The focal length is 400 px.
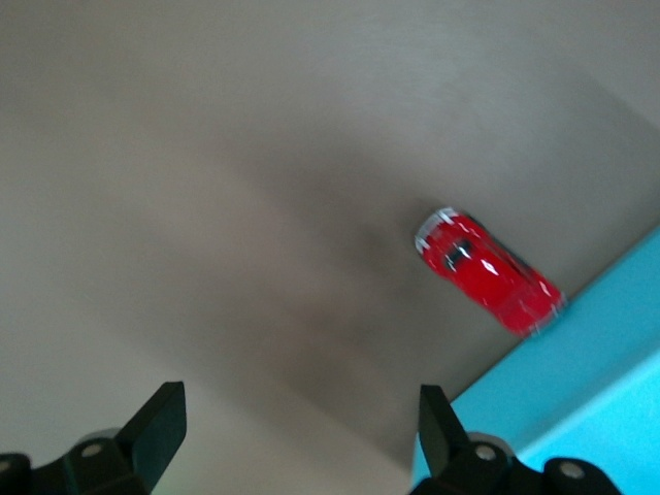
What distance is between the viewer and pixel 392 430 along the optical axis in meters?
0.358

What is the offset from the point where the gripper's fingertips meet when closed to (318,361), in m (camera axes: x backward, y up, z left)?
(-0.185, -0.038, 0.002)

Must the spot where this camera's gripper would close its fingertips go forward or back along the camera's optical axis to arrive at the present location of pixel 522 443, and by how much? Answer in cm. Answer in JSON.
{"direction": "forward", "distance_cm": 7.0}

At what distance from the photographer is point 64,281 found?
0.365m

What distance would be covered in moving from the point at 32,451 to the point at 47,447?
2.4 cm

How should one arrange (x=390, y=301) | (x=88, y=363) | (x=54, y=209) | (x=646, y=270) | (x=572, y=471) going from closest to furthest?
(x=572, y=471)
(x=646, y=270)
(x=390, y=301)
(x=54, y=209)
(x=88, y=363)

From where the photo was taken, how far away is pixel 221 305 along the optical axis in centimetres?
34.7

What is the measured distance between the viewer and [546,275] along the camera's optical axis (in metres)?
0.296

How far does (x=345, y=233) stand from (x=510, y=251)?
0.123 m

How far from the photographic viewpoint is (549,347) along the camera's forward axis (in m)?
0.280

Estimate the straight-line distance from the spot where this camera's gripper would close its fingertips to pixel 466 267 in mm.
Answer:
164

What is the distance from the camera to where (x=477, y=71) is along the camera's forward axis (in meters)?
0.262

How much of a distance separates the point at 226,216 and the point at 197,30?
135mm

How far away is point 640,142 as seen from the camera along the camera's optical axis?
26.1 cm

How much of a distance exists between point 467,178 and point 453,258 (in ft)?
0.190

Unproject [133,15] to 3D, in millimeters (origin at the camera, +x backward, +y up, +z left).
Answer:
(-285, 168, 144)

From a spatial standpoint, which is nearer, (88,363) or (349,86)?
(349,86)

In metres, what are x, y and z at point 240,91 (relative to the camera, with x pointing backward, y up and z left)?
(-0.289, 0.115, 0.067)

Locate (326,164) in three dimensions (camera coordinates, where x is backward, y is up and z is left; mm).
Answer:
(-296, 63, 5)

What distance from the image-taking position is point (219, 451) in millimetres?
399

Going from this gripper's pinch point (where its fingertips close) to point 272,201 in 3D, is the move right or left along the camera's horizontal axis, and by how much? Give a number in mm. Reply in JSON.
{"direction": "left", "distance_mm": 36}

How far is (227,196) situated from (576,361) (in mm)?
270

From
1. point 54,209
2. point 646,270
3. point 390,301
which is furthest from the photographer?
point 54,209

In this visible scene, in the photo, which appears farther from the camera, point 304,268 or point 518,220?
point 304,268

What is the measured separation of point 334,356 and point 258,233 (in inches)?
4.88

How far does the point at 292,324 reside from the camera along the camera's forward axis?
1.120ft

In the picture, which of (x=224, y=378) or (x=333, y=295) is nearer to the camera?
(x=333, y=295)
